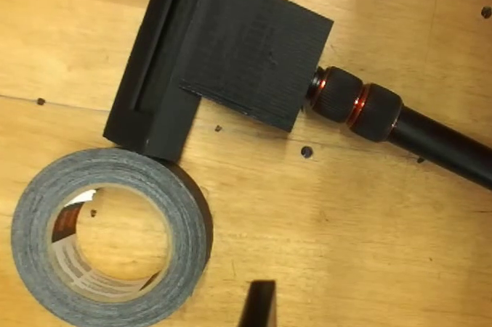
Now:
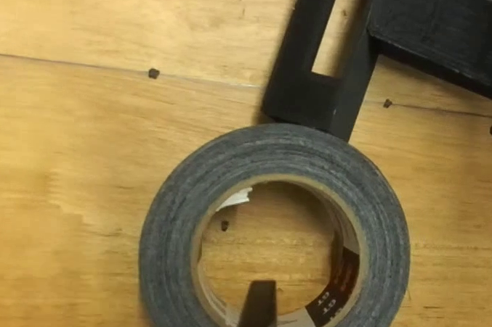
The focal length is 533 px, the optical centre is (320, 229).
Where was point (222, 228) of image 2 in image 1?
[91, 215]
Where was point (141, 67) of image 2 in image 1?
[32, 97]
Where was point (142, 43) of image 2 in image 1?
[32, 80]
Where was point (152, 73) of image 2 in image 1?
[40, 101]
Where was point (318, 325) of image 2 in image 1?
[140, 289]
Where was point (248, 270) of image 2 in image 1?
[111, 245]
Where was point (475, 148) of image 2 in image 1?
[288, 164]
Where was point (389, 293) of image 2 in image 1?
[190, 270]
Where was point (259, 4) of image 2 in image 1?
[119, 53]
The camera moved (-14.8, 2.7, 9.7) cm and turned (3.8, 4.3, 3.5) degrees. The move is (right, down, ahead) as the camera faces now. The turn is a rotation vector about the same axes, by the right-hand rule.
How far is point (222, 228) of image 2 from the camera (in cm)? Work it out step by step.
Match in image 1: (91, 215)
Lens distortion: small
With the camera's turn undone = (91, 215) rotated by (-3.8, -4.3, -3.5) degrees = (42, 266)
Parallax in x = 42 - 222 = -180 px
Pixels from centre = 42 - 320 = -278 px
Depth = (focal length · move right - pixels from centre · move ahead) / parallax = (533 · (-14.8) - (-278) · 9.7) / (-180) = (-7888.4 - (-2696.6)) / (-180) = -5191.8 / (-180) = 28.8 cm
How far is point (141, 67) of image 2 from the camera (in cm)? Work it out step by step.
Match in image 1: (32, 97)
Lens distortion: small
With the camera's turn undone = (32, 97) rotated by (-3.8, -4.3, -3.5) degrees = (-24, 148)
Parallax in x = -24 - 141 = -165 px
Pixels from centre = -24 - 320 = -344 px
Depth = (focal length · move right - pixels from centre · move ahead) / parallax = (533 · (-14.8) - (-344) · 9.7) / (-165) = (-7888.4 - (-3336.8)) / (-165) = -4551.6 / (-165) = 27.6 cm
